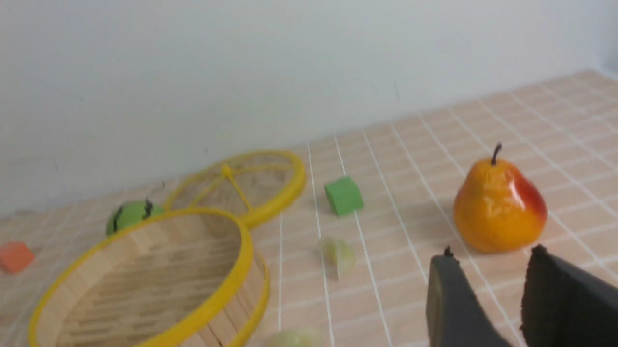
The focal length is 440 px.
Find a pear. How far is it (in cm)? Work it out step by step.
Location: (500, 209)
Endpoints: (467, 174), (526, 246)
Size in pixels = sqrt((526 - 467)^2 + (246 - 174)^2) = 93 px
Real size: about 8.4 cm
Distance = focal length * real size / size in pixels = 440 * 8.4 / 93 = 39.7 cm
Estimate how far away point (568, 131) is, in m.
0.575
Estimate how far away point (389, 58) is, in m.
0.694
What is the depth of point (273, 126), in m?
0.748
